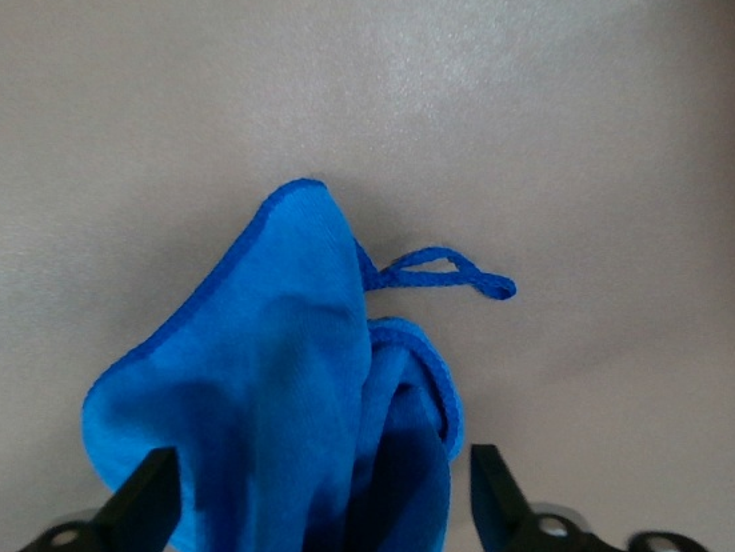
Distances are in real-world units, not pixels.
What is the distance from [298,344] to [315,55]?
95 millimetres

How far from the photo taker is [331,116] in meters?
0.17

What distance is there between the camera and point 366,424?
6.41 inches

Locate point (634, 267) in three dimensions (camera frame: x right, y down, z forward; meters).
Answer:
(0.099, -0.003, 0.192)

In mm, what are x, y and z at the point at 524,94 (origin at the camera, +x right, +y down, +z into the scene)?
(54, -62, 176)

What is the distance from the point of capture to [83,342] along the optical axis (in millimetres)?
185

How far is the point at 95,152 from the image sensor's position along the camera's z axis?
172mm

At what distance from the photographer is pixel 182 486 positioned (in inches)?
6.05

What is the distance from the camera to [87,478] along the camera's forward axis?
0.20 metres

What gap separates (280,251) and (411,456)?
78 mm

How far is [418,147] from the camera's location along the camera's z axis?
0.18 metres

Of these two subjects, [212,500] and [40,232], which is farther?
[40,232]

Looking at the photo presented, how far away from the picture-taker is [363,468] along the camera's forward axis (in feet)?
0.53

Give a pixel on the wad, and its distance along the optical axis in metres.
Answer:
(276, 363), 0.153 metres

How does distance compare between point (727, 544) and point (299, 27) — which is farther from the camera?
point (727, 544)

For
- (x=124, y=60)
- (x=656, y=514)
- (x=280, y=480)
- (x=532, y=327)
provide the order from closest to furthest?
(x=280, y=480) < (x=124, y=60) < (x=532, y=327) < (x=656, y=514)

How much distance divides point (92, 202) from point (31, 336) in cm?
5.5

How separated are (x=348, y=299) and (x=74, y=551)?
91 mm
